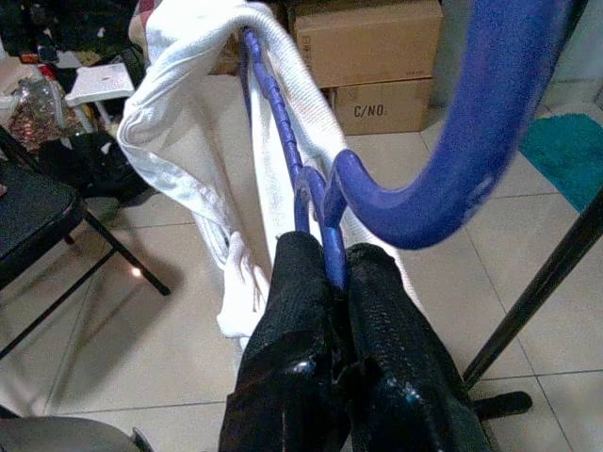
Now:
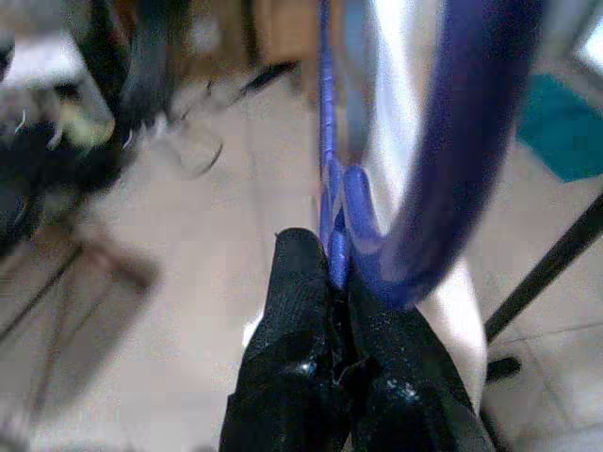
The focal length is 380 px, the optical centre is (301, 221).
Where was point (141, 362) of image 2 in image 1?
[158, 360]
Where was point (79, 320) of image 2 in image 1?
[106, 316]
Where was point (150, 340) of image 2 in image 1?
[168, 341]
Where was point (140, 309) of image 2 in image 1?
[162, 311]
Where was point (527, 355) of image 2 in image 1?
[539, 392]
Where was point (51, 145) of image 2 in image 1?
[102, 151]
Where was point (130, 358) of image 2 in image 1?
[148, 356]
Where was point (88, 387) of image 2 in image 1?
[107, 379]
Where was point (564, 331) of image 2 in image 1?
[581, 372]
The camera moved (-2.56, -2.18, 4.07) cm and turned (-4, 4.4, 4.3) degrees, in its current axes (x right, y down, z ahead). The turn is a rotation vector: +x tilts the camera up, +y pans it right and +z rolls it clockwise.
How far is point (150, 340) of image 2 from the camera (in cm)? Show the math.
In image 1: (168, 341)
Lens distortion: small
Without the rotation = (168, 341) rotated by (4, -4.4, -4.3) degrees = (146, 326)
Parallax in y = 326 - 340 = -14 px
Pixels from centre = 326 - 221 = 105 px
Depth = (focal length * move down - pixels from centre * move ahead) / parallax = (380 * (-2.18) - 105 * 4.07) / (-14) = (-828.4 - 427.35) / (-14) = -1255.75 / (-14) = 89.7 cm
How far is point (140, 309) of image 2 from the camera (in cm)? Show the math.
In image 1: (162, 311)
Lens distortion: small
Without the rotation = (162, 311) rotated by (4, -4.4, -4.3) degrees = (137, 297)
Parallax in y = 297 - 309 = -12 px
Pixels from centre = 297 - 221 = 76 px
Depth = (focal length * move down - pixels from centre * move ahead) / parallax = (380 * (-2.18) - 76 * 4.07) / (-12) = (-828.4 - 309.32) / (-12) = -1137.72 / (-12) = 94.8 cm
